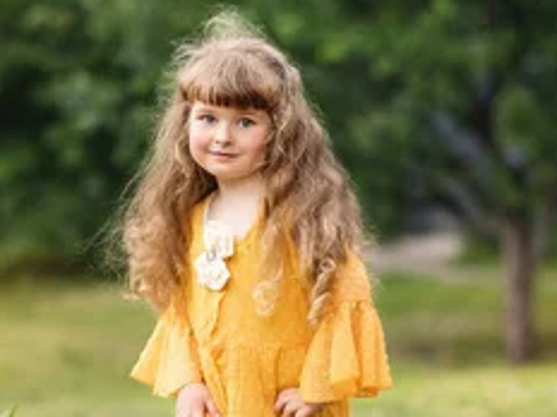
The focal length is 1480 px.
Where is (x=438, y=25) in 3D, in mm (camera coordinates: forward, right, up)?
(10352, 1098, 1263)

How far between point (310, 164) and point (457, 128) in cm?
787

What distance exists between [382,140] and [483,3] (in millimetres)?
1311

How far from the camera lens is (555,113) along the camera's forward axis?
10.7 m

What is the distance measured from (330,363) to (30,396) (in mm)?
6786

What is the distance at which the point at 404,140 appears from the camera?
34.7ft

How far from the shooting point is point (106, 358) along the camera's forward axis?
12308mm

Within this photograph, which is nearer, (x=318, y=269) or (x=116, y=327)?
(x=318, y=269)

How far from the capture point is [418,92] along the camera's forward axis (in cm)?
1052

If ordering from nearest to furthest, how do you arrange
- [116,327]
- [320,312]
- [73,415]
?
[320,312] → [73,415] → [116,327]

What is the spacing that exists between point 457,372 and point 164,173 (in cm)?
683

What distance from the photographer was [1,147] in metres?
15.2

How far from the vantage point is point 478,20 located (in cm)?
1096

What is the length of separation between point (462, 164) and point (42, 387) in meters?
3.63

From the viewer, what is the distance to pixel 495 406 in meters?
8.63

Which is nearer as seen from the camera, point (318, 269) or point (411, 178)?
point (318, 269)

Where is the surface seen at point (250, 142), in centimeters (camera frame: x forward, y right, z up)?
(412, -8, 18)

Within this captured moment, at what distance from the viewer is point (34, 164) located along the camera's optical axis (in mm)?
14993

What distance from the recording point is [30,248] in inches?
578

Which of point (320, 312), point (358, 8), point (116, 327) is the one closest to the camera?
point (320, 312)

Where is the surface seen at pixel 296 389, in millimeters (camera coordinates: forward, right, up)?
(4027, 49, -493)

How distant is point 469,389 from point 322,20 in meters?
2.81

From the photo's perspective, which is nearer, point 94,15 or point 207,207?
point 207,207
